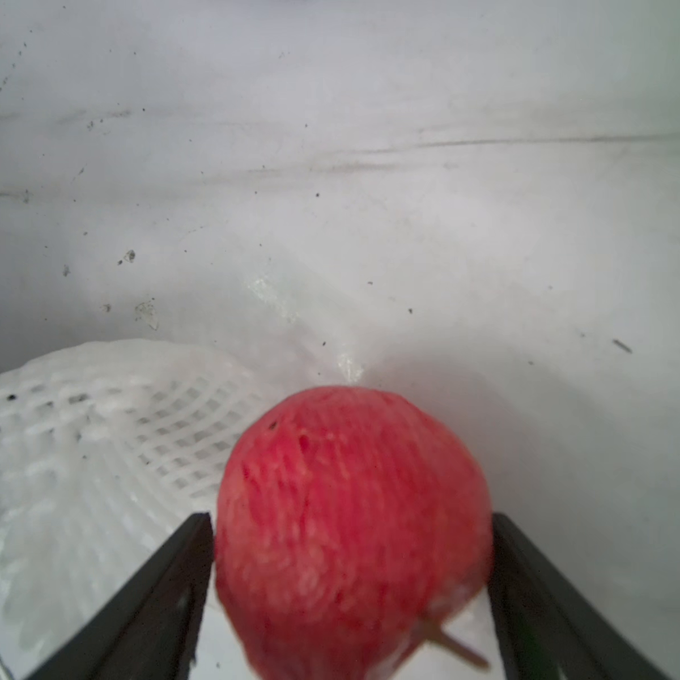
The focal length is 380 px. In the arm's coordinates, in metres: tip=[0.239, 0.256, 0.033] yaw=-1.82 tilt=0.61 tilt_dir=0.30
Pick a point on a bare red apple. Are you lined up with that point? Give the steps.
Bare red apple: pixel (344, 483)
Spot straight below the gripper: (349, 544)
Gap right in the image ≈ 0.007 m
Gap up in the image ≈ 0.021 m
Image right, in the arm's axes = (cos(yaw), sin(yaw)) = (cos(-1.82), sin(-1.82)) = (-0.247, -0.969)
Image up, in the arm's axes = (-sin(yaw), cos(yaw)) = (0.969, -0.247)
Move = gap right · image right + gap up · image up = 0.007 · (-0.247, -0.969) + 0.021 · (0.969, -0.247) = (0.019, -0.012) m
Target = tip + move = (0.239, 0.256) + (0.019, -0.012) = (0.258, 0.244) m
Length of the move = √(0.019² + (-0.012)²) = 0.022 m
Lined up (within 0.02 m)? 0.022 ≥ 0.02, so no
